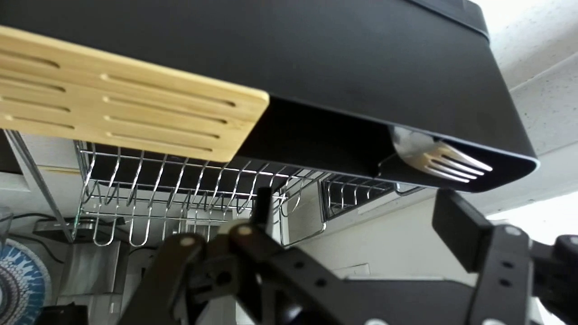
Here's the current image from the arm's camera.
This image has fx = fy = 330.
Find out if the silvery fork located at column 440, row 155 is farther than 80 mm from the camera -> yes
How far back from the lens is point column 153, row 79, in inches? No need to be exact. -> about 4 in
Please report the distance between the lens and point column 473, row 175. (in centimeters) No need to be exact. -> about 21 cm
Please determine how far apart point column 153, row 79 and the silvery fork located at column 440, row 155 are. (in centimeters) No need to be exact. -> about 15 cm
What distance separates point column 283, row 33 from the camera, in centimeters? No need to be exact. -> about 15 cm
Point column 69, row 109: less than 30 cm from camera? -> yes
